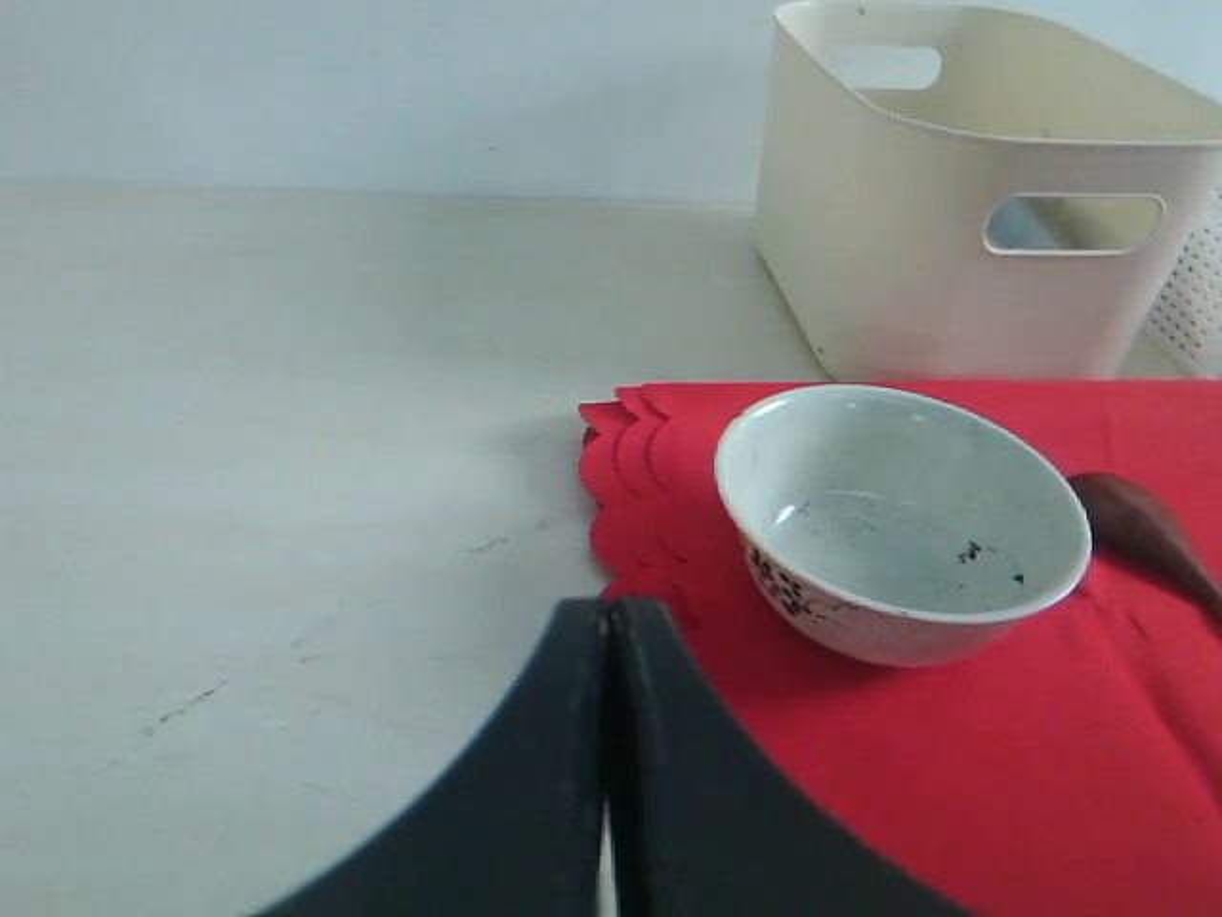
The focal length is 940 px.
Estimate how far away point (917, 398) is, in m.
0.350
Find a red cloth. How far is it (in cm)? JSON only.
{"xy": [1037, 774], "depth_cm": 28.6}
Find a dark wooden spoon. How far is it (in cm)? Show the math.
Pixel: (1135, 526)
Endpoints: (1136, 564), (1169, 512)
Size in pixels = √((1169 - 1136)² + (564 - 512)²) = 62 px
Physical size ≈ 2.3 cm
Depth = focal length · physical size / size in pixels = 940 · 2.3 / 62 = 34.9 cm
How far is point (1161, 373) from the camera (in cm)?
50.5
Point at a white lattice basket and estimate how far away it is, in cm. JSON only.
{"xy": [1186, 319], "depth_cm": 50.7}
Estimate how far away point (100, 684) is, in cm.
31.9
